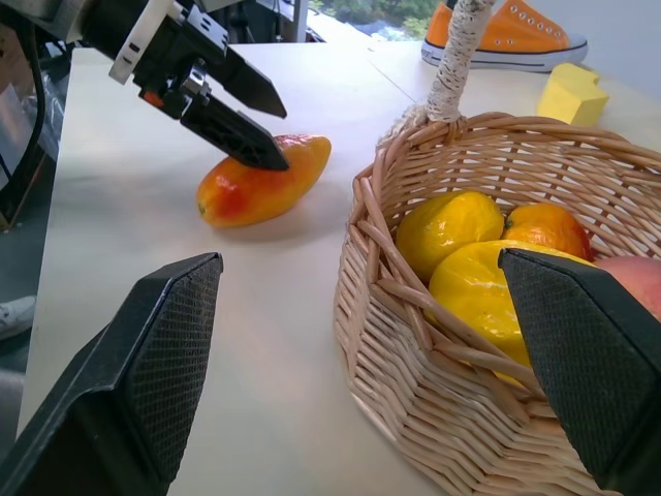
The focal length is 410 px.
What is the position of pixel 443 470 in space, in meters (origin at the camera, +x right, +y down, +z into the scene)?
(0.053, 0.099, 0.179)

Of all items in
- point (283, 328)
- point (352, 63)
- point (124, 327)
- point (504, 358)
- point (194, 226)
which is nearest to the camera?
point (124, 327)

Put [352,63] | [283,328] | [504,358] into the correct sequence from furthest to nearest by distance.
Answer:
1. [352,63]
2. [283,328]
3. [504,358]

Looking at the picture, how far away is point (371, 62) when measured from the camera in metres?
0.611

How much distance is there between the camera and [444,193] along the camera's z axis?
277mm

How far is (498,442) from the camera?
0.464ft

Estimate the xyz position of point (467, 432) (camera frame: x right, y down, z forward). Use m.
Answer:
(0.053, 0.070, 0.152)

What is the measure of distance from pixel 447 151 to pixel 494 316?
0.372 ft

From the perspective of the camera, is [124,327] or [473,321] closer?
[124,327]

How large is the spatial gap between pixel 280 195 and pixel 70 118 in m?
0.266

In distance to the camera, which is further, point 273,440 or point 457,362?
point 273,440

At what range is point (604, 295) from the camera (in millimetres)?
69

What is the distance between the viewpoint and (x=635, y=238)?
241 millimetres

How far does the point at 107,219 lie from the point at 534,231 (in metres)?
0.296

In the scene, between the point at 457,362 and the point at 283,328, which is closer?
the point at 457,362

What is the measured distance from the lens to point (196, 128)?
257 millimetres

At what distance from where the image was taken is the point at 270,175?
0.286 metres

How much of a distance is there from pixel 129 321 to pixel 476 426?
0.129 m

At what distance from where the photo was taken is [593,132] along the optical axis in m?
0.234

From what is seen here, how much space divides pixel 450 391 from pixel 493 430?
0.019 m

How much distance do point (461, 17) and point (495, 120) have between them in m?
0.073

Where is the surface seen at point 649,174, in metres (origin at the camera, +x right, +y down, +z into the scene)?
(0.182, -0.041, 0.226)

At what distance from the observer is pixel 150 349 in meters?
0.063
